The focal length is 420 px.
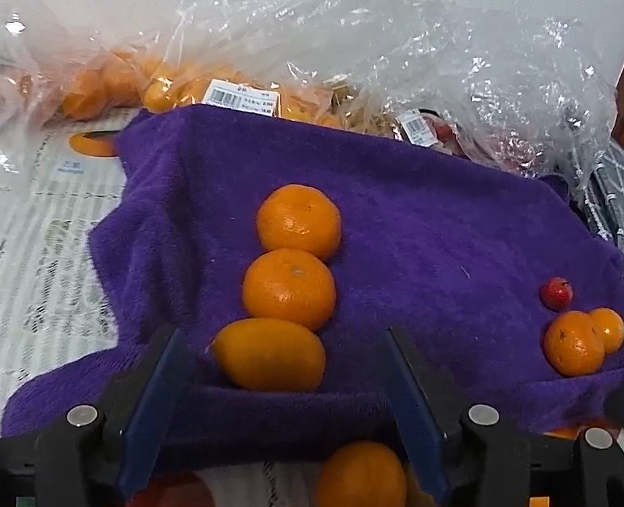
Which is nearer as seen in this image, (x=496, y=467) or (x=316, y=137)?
(x=496, y=467)

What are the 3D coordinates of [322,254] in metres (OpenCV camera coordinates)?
(0.005, 0.001, 0.204)

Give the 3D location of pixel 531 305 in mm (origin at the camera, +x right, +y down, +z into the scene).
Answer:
(149, 37, 254)

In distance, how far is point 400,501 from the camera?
0.398 feet

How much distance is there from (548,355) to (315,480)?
0.514ft

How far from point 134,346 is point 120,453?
2.19 inches

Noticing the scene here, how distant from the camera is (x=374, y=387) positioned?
17.7cm

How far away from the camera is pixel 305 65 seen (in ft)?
1.114

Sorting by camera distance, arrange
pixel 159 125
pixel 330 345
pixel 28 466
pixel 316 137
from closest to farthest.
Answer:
pixel 28 466 → pixel 330 345 → pixel 159 125 → pixel 316 137

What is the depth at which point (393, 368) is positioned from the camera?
3.93 inches

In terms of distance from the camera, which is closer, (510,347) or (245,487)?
(245,487)

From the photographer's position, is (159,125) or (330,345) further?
(159,125)

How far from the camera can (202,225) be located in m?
0.216

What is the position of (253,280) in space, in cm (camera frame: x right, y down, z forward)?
(-2.4, 1.1, 17.3)

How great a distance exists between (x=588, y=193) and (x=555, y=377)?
262mm

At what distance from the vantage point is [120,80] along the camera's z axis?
295 millimetres

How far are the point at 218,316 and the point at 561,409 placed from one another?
17.1cm

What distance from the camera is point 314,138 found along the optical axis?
0.922 feet

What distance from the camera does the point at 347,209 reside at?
0.273 metres

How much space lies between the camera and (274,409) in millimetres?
124

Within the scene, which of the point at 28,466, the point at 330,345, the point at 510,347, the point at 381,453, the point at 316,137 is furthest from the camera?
the point at 316,137

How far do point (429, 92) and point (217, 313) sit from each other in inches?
11.23

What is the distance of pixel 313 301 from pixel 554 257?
0.240 metres
